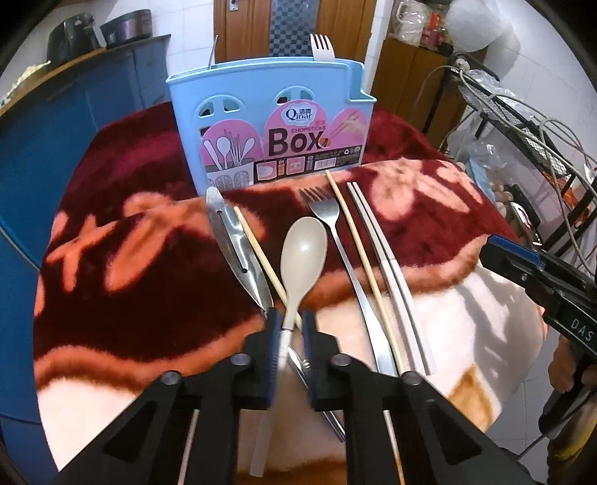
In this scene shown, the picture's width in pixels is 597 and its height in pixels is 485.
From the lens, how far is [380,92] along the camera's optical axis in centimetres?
95.4

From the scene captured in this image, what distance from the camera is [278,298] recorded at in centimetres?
14.4

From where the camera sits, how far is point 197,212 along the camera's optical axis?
179mm

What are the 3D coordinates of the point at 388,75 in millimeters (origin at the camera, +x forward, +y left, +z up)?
(837, -484, 918)

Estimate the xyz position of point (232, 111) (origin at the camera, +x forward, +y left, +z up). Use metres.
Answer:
(0.148, 0.047, 0.110)

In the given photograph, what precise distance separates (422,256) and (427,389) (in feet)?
0.457

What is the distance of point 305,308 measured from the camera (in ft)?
0.470

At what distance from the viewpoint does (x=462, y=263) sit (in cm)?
17.3

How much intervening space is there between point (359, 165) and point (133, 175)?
10.49 inches

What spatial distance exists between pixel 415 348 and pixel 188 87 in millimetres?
241

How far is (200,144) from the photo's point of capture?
16.0 cm

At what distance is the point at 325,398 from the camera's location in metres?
0.065

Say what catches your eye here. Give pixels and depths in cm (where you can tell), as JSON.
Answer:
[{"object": "metal fork", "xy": [328, 220], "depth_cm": 17.5}, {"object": "white plastic fork", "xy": [323, 47]}, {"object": "beige spoon", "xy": [303, 254], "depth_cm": 15.0}, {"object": "light blue utensil box", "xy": [272, 123], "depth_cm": 16.6}, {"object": "metal peeler", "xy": [233, 243], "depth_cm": 15.8}]

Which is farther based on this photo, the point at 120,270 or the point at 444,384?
the point at 120,270

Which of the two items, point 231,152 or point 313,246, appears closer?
point 313,246

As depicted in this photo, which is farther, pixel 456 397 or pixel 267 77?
pixel 267 77

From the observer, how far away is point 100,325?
0.390 ft

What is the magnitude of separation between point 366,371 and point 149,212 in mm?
203
